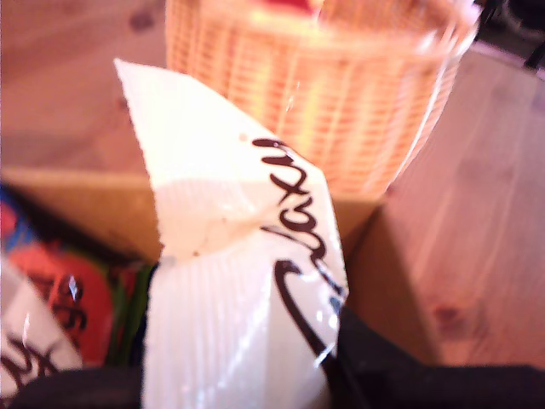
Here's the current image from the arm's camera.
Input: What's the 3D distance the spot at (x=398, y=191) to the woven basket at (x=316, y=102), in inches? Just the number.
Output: 5.5
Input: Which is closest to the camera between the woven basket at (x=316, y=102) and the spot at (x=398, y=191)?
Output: woven basket at (x=316, y=102)
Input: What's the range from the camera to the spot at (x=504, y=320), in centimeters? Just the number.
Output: 24.1
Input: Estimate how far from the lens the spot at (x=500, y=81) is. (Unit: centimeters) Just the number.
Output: 47.3
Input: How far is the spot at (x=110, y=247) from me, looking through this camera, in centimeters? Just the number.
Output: 19.2
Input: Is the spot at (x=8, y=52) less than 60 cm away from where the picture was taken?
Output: Yes.
